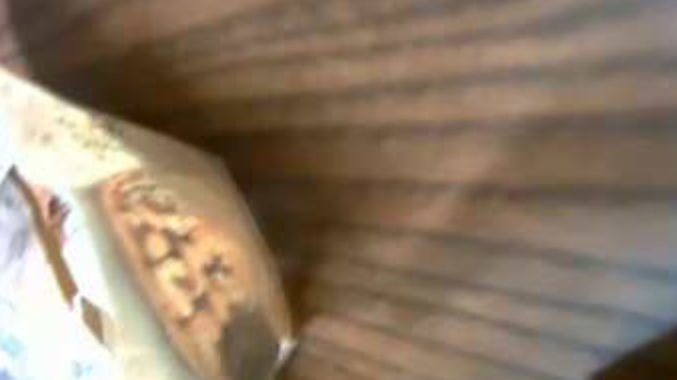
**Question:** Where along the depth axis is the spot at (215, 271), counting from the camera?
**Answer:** 12.1 centimeters

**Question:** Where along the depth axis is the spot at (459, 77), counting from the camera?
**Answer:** 8.5 centimeters

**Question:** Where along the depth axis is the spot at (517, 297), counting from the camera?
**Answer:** 9.3 centimeters

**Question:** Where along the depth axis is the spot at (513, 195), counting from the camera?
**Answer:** 8.6 centimeters

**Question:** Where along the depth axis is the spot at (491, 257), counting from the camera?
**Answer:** 9.4 centimeters

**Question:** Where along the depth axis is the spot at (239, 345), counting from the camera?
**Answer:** 12.4 centimeters

